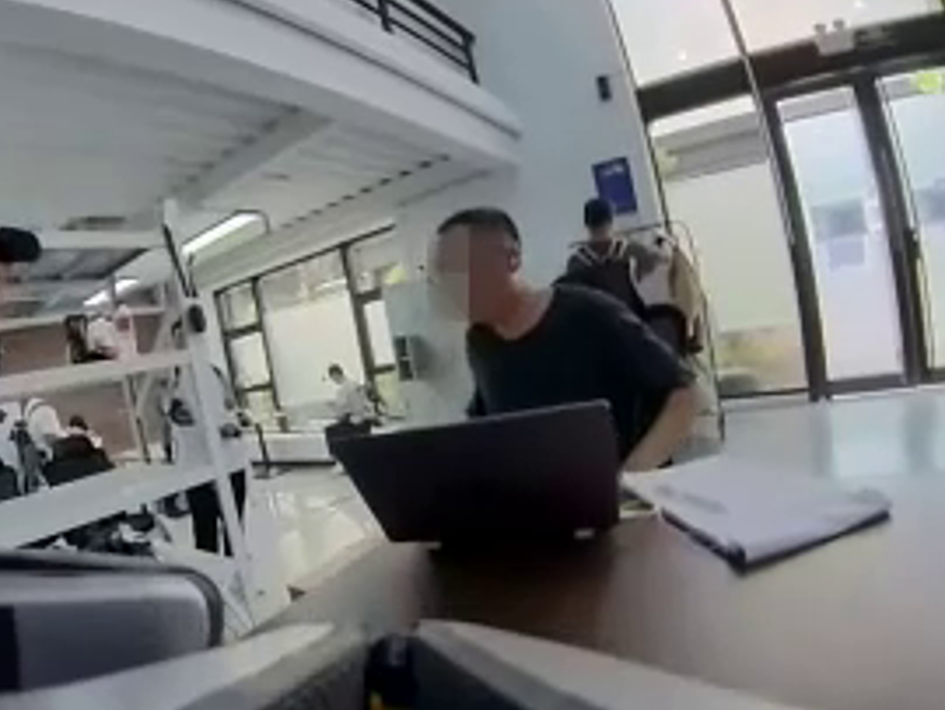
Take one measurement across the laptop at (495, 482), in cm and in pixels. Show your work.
Physical size ≈ 28.8 cm
Edges: (366, 501), (619, 465)
Apparent size = √((619 - 366)² + (501 - 465)²) = 256 px
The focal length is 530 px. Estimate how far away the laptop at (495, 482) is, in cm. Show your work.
Distance from the camera = focal length · physical size / apparent size = 530 · 28.8 / 256 = 59.6 cm
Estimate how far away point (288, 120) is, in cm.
298.3
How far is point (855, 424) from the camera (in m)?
2.645
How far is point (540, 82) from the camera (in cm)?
380.7
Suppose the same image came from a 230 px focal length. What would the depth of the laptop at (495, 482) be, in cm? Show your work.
Distance from the camera = focal length · physical size / apparent size = 230 · 28.8 / 256 = 25.9 cm
